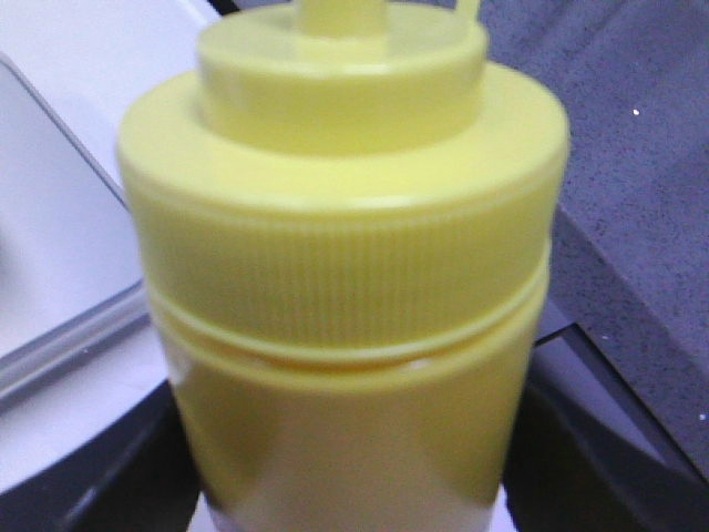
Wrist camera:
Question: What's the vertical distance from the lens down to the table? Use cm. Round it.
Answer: 24 cm

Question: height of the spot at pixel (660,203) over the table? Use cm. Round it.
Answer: 7 cm

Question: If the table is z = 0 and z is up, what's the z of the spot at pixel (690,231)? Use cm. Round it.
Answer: 7 cm

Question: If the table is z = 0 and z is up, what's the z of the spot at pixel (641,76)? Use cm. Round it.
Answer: 7 cm

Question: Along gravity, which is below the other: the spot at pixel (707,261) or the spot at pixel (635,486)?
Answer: The spot at pixel (707,261)

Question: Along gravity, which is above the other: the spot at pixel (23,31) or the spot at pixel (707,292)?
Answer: The spot at pixel (707,292)

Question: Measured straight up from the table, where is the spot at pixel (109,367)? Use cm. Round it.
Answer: 0 cm

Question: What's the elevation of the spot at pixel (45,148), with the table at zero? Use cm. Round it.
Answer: 4 cm

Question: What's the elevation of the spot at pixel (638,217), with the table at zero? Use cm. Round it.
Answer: 7 cm

